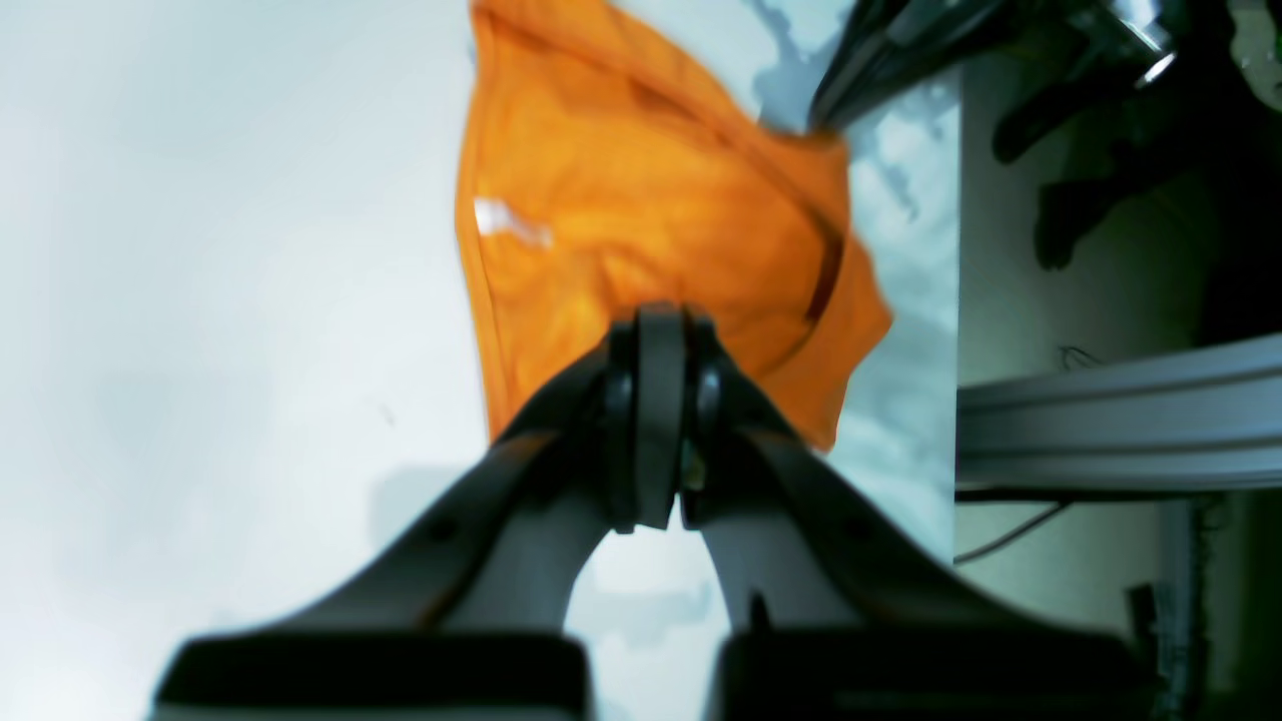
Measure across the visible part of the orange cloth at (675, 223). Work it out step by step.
Physical size ≈ 19.9 cm
Edge pixels: (455, 216), (851, 229)
Size in the image = √((851 - 455)² + (229 - 216)²) = 396 px
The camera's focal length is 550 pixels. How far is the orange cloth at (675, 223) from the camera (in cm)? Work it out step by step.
Distance from the camera = focal length · physical size / size in the image = 550 · 19.9 / 396 = 27.6 cm
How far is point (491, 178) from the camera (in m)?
0.24
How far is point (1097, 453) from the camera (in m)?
0.29
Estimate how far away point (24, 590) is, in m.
0.17
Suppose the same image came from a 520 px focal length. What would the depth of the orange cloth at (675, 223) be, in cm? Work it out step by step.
Distance from the camera = focal length · physical size / size in the image = 520 · 19.9 / 396 = 26.1 cm
